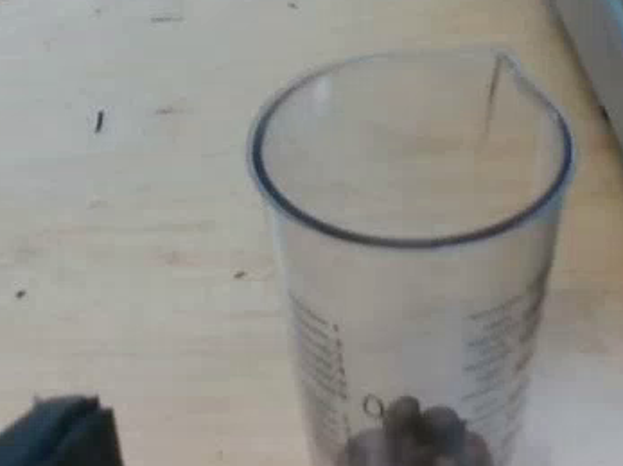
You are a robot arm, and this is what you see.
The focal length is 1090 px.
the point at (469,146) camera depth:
20 centimetres
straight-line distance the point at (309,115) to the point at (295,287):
3 centimetres
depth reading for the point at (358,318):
17 centimetres
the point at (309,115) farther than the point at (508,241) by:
3 centimetres
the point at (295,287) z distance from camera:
18 centimetres
